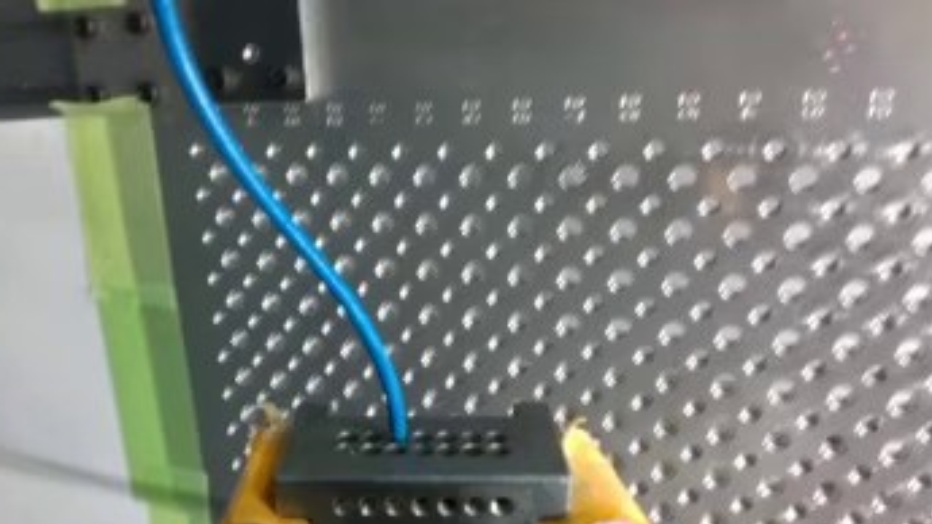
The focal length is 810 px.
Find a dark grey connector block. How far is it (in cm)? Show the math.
Position in the image: (422, 460)
Endpoints: (276, 474), (565, 470)
Size in pixels = √((565 - 276)² + (474 - 470)²) = 289 px
Actual size ≈ 4.0 cm
Distance from the camera = focal length × actual size / size in pixels = 810 × 4.0 / 289 = 11.2 cm
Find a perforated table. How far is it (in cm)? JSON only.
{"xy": [711, 271], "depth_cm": 30.3}
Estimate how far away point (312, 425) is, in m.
0.12
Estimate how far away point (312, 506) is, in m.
0.11
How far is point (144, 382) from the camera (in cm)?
42.8
